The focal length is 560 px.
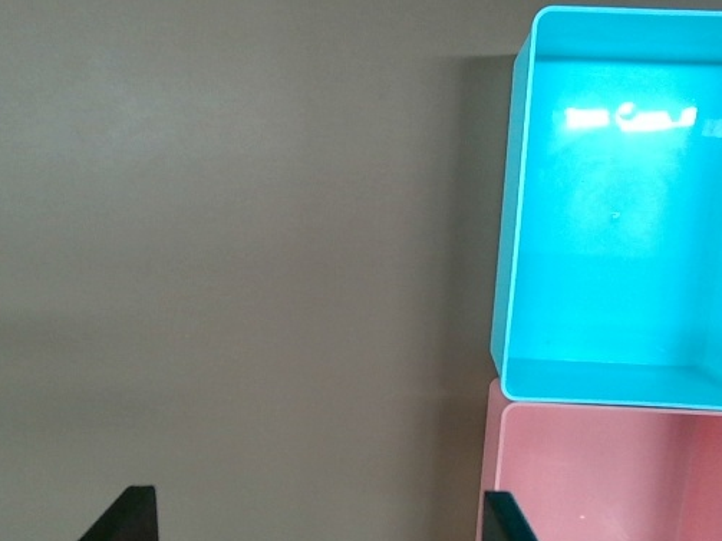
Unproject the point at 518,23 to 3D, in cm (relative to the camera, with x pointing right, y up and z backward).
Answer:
(14.7, 22.9, -52.6)

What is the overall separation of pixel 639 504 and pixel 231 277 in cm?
49.6

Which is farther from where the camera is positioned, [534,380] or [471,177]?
[471,177]

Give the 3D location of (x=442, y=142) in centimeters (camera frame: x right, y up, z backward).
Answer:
(7.9, 12.2, -54.2)

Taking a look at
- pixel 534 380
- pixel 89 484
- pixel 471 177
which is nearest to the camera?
pixel 534 380

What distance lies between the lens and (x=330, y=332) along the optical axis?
56.9 centimetres

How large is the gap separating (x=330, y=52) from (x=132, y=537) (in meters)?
0.49

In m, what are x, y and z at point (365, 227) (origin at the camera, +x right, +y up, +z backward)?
(0.004, 0.042, -0.554)

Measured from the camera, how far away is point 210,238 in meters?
0.56

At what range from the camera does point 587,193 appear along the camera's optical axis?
54.6 centimetres

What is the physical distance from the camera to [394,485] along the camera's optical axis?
589 millimetres

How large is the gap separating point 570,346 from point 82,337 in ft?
1.67

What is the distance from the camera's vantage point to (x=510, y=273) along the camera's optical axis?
1.527 ft

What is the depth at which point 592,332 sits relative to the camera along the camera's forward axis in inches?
22.19

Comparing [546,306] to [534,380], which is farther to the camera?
[546,306]

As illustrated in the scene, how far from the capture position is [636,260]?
1.813 ft

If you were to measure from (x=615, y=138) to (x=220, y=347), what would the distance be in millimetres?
444

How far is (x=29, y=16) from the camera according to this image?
54.0cm

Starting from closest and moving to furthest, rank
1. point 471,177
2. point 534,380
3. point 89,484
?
point 534,380 → point 471,177 → point 89,484

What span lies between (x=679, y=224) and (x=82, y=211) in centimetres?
59.5

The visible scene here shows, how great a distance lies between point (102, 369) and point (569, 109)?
54.1 centimetres

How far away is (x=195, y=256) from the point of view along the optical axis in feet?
1.85
